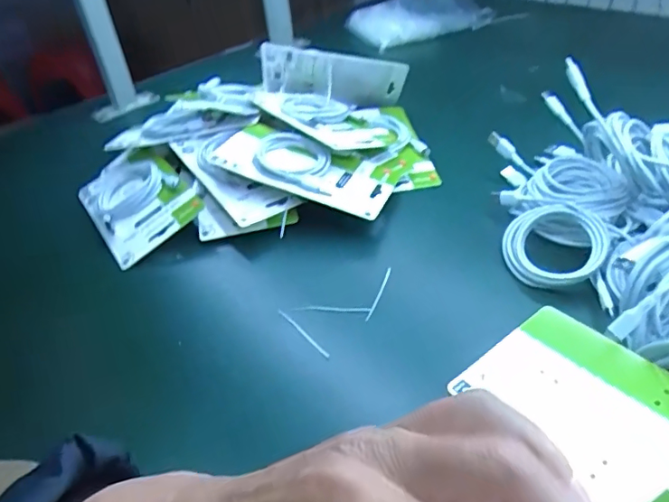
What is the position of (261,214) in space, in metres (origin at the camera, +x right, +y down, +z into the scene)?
(-0.071, -0.036, 0.527)

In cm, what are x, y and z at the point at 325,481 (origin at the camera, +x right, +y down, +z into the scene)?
(-0.3, 7.3, 17.0)

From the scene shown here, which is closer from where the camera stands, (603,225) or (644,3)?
(603,225)

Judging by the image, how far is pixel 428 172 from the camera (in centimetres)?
58.3

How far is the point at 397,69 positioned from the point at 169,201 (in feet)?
1.015

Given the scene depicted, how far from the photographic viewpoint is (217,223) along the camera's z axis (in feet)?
1.772

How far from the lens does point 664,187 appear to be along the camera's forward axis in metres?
0.411

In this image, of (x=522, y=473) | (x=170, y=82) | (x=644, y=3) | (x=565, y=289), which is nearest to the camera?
(x=522, y=473)

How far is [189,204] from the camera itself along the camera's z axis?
53.7 centimetres

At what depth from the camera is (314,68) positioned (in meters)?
0.638

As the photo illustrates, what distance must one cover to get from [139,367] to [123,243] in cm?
23.2

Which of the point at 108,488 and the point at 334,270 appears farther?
the point at 334,270

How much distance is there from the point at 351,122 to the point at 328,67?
0.092 metres

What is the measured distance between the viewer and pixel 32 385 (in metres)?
0.731

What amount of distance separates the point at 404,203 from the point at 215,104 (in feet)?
0.800

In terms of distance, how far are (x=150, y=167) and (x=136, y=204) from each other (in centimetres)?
5.5

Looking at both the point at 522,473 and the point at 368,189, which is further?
the point at 368,189

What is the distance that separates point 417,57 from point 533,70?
0.603 ft

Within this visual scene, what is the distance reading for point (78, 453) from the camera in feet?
0.785

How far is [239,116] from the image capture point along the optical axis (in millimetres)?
611

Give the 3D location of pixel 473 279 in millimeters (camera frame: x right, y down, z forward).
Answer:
(149, 31, 580)

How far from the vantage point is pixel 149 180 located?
56.9 cm

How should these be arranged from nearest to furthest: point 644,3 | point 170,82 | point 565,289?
1. point 565,289
2. point 170,82
3. point 644,3
